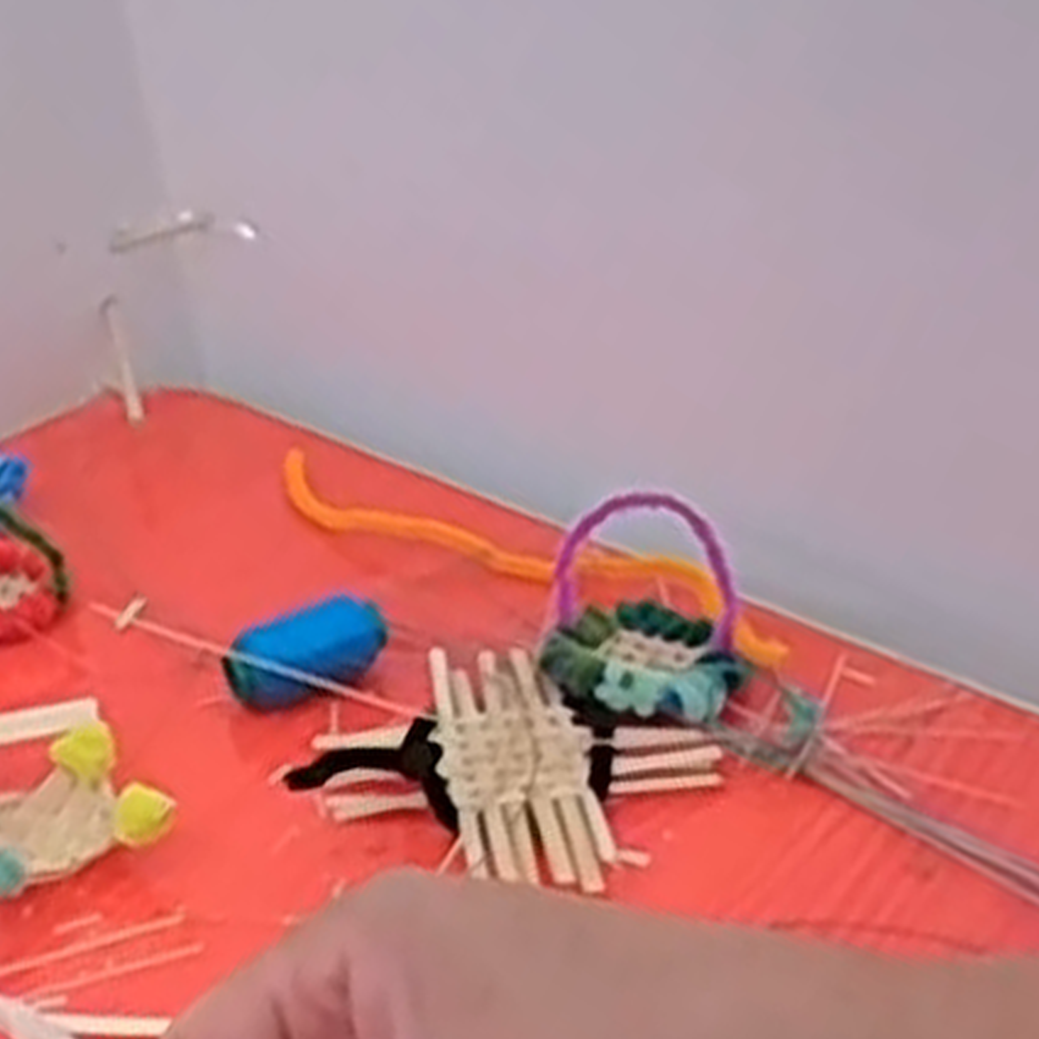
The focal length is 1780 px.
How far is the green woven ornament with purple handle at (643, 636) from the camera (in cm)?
59.4
